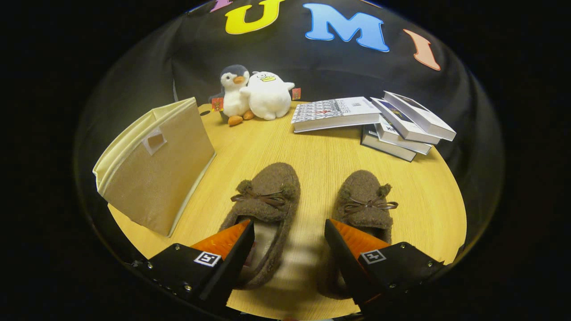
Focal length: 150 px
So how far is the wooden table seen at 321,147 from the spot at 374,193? 20.6 cm.
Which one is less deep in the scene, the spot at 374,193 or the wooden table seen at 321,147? The spot at 374,193.
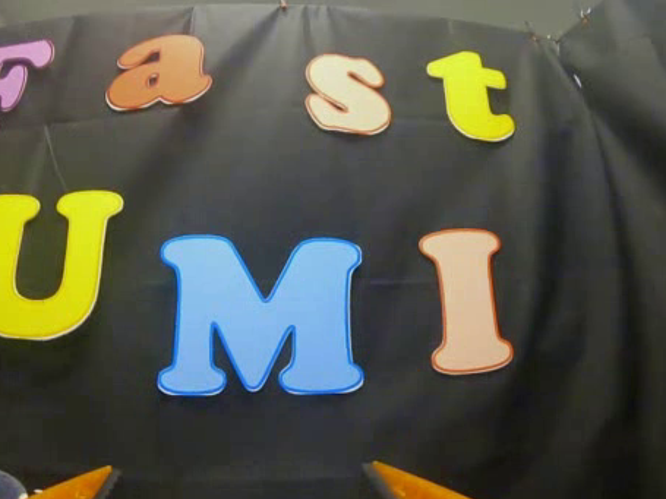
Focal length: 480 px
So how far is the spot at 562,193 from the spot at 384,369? 56.9 cm.
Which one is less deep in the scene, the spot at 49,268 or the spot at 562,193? The spot at 49,268.
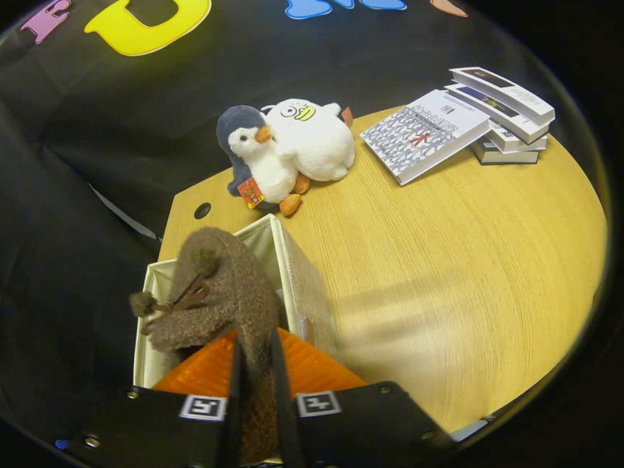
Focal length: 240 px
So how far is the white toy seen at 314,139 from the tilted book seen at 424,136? 21.1 cm.
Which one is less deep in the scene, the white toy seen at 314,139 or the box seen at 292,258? The box.
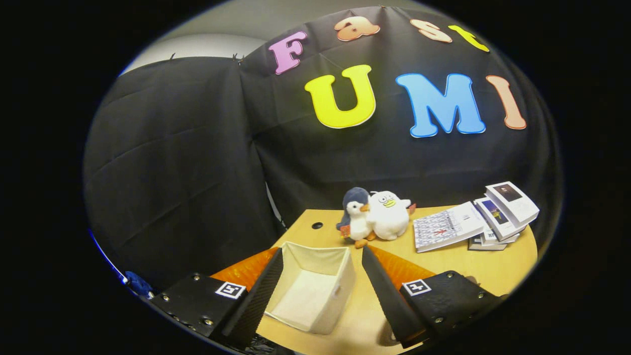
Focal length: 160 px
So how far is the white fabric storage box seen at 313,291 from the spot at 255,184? 76.4 cm.
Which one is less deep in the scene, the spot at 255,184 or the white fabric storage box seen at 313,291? The white fabric storage box seen at 313,291.
